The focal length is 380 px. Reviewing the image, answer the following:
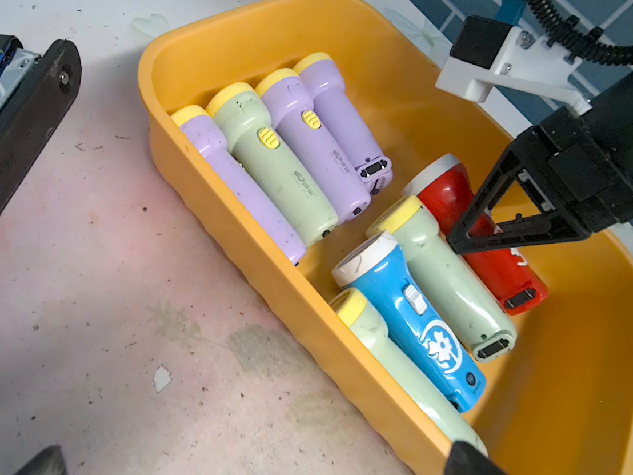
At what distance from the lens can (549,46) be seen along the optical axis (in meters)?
0.27

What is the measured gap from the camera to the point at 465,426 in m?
0.25

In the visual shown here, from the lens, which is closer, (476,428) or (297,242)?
(297,242)

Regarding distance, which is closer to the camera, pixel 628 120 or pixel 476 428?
pixel 628 120

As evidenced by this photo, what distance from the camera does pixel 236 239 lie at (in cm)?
22.3

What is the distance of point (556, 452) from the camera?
0.878 feet

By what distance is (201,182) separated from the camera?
0.657 feet

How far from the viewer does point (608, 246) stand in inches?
13.62

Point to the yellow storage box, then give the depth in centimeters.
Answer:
(312, 11), 32.6 centimeters

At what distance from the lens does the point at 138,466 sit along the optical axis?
0.618 ft

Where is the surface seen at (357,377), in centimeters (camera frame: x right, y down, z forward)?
(2.0, 7.1, 21.6)

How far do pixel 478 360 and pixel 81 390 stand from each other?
0.26 metres

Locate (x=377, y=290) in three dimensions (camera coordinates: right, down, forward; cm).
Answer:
(3.7, 3.2, 25.8)

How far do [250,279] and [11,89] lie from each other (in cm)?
18.9

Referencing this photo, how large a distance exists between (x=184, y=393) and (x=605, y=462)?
239 mm

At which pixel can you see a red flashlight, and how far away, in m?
(505, 269), 0.313 m

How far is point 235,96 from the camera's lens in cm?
27.0

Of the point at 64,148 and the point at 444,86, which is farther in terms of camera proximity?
the point at 444,86

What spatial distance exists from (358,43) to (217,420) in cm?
31.9
